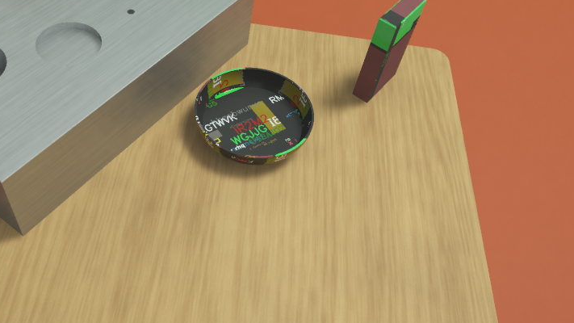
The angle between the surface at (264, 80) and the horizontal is 70 deg.
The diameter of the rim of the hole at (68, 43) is 3.9 cm.
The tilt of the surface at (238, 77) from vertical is 17 deg.
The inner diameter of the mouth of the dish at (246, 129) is 7.6 cm.
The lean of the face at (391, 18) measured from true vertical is 89 deg.
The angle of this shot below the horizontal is 52 deg.
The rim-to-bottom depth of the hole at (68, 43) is 0.5 cm.
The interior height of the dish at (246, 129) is 1.4 cm.
